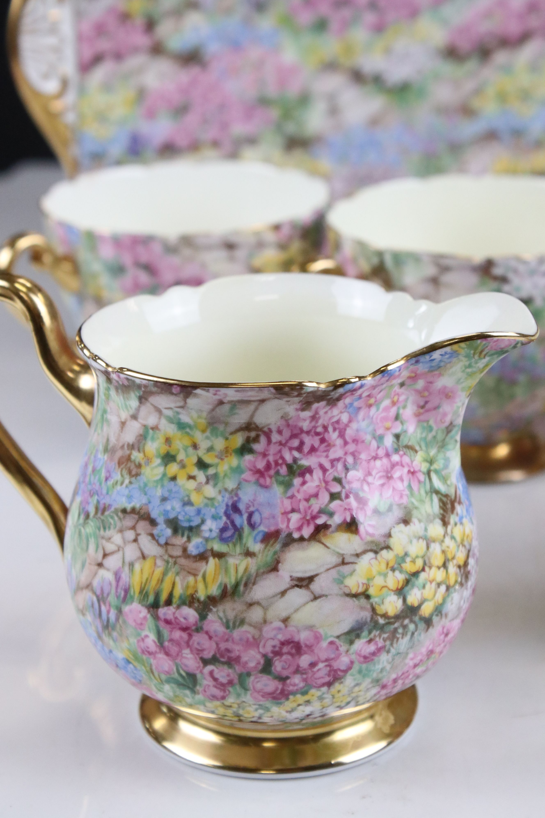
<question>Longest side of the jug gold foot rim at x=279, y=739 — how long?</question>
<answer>1.9 inches</answer>
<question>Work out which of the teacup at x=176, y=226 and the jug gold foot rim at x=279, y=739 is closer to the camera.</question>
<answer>The jug gold foot rim</answer>
